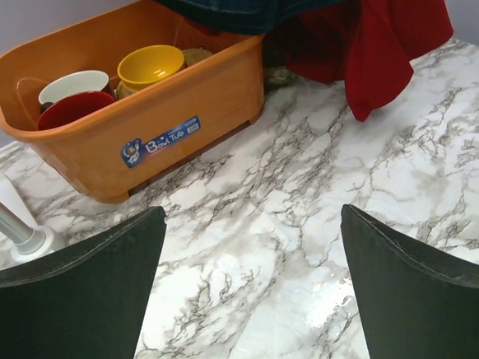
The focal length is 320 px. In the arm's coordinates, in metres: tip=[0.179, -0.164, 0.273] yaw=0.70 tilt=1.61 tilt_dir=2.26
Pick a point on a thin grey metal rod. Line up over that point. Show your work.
Thin grey metal rod: pixel (12, 227)
Going straight down, the gripper lands at: (282, 351)
Error right in the image ~ -0.321 m
Error up in the image ~ 0.127 m
Image right, in the arm's axes = (cos(yaw), sin(yaw)) = (cos(0.70), sin(0.70)) = (0.765, 0.644)
Image up, in the arm's axes = (-sin(yaw), cos(yaw)) = (-0.644, 0.765)
Move = error right * image right + error up * image up = -0.321 * (0.765, 0.644) + 0.127 * (-0.644, 0.765) = (-0.327, -0.110) m
Target = tip + move = (0.179, -0.164) + (-0.327, -0.110) = (-0.148, -0.274) m
Length of the move = sqrt((-0.327)**2 + (-0.110)**2) = 0.345 m
Lined up before the move (within 0.02 m)? 0.345 >= 0.02, so no
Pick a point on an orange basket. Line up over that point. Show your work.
Orange basket: pixel (168, 120)
Going straight down, the gripper lands at: (282, 351)
Error right in the image ~ -0.137 m
Error up in the image ~ 0.261 m
Image right, in the arm's axes = (cos(yaw), sin(yaw)) = (cos(0.70), sin(0.70)) = (0.765, 0.644)
Image up, in the arm's axes = (-sin(yaw), cos(yaw)) = (-0.644, 0.765)
Move = error right * image right + error up * image up = -0.137 * (0.765, 0.644) + 0.261 * (-0.644, 0.765) = (-0.273, 0.111) m
Target = tip + move = (0.179, -0.164) + (-0.273, 0.111) = (-0.094, -0.053) m
Length of the move = sqrt((-0.273)**2 + 0.111**2) = 0.295 m
Lined up before the move (within 0.02 m)? 0.295 >= 0.02, so no
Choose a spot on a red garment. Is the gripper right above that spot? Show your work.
Red garment: pixel (362, 40)
Going straight down, the gripper lands at: (282, 351)
Error right in the image ~ 0.138 m
Error up in the image ~ 0.357 m
Image right, in the arm's axes = (cos(yaw), sin(yaw)) = (cos(0.70), sin(0.70)) = (0.765, 0.644)
Image up, in the arm's axes = (-sin(yaw), cos(yaw)) = (-0.644, 0.765)
Move = error right * image right + error up * image up = 0.138 * (0.765, 0.644) + 0.357 * (-0.644, 0.765) = (-0.124, 0.362) m
Target = tip + move = (0.179, -0.164) + (-0.124, 0.362) = (0.055, 0.198) m
Length of the move = sqrt((-0.124)**2 + 0.362**2) = 0.383 m
Lined up (within 0.02 m)? 0.383 >= 0.02, so no
